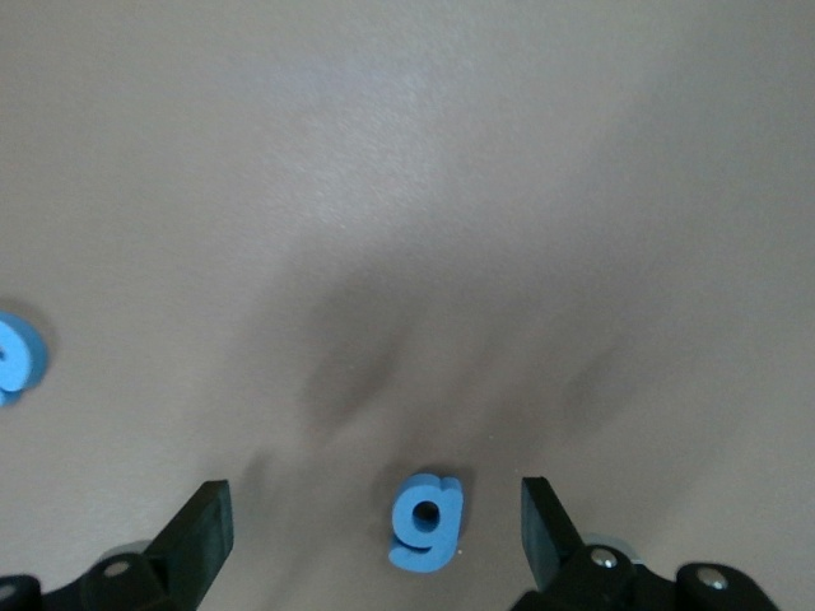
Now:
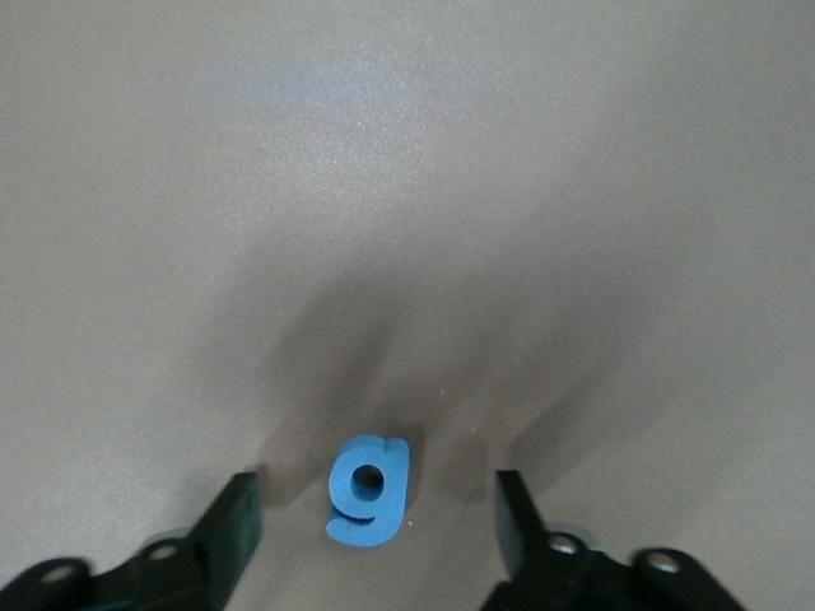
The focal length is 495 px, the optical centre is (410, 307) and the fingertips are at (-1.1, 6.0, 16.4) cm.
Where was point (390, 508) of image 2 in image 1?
[445, 538]
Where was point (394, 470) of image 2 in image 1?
[449, 505]
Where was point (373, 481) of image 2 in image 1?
[431, 515]
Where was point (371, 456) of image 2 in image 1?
[429, 493]
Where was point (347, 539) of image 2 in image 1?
[406, 565]
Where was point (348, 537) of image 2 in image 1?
[407, 564]
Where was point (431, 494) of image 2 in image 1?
[478, 526]
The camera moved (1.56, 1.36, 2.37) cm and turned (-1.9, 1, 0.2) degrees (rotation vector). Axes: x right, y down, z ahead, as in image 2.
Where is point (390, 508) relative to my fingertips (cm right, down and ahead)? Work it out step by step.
In image 1: (445, 538)
Lens distortion: small
With the camera's turn undone = (445, 538) rotated by (1.9, -1, -0.2) degrees = (437, 518)
Parallax in x = 437 - 390 = 47 px
Pixels from centre = 437 - 410 = 27 px
Depth = (focal length * move right - pixels from centre * move ahead) / parallax = (495 * 1.56 - 27 * 2.37) / 47 = (772.2 - 63.99) / 47 = 708.21 / 47 = 15.1 cm
Right of the camera = (x - centre x) * depth / focal length = (390 - 410) * 15.1 / 495 = -0.6 cm
Down from the camera = (y - centre y) * depth / focal length = (508 - 307) * 15.1 / 495 = 6.1 cm
From the fingertips = (right, down, depth) - fingertips = (-0.6, 6.1, 15.1) - (-1.1, 6.0, 16.4) = (0.5, 0.1, -1.3) cm
Would the fingertips close on that exact spot? yes
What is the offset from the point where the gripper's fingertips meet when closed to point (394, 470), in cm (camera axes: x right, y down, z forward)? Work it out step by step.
In image 1: (449, 505)
Lens distortion: small
With the camera's turn undone = (449, 505) rotated by (1.9, -1, -0.2) degrees = (441, 486)
Parallax in x = 441 - 394 = 47 px
Pixels from centre = 441 - 410 = 31 px
Depth = (focal length * move right - pixels from centre * move ahead) / parallax = (495 * 1.56 - 31 * 2.37) / 47 = (772.2 - 73.47) / 47 = 698.73 / 47 = 14.9 cm
Right of the camera = (x - centre x) * depth / focal length = (394 - 410) * 14.9 / 495 = -0.5 cm
Down from the camera = (y - centre y) * depth / focal length = (470 - 307) * 14.9 / 495 = 4.9 cm
From the fingertips = (right, down, depth) - fingertips = (-0.5, 4.9, 14.9) - (-1.1, 6.0, 16.4) = (0.6, -1.1, -1.5) cm
Would the fingertips close on that exact spot? maybe
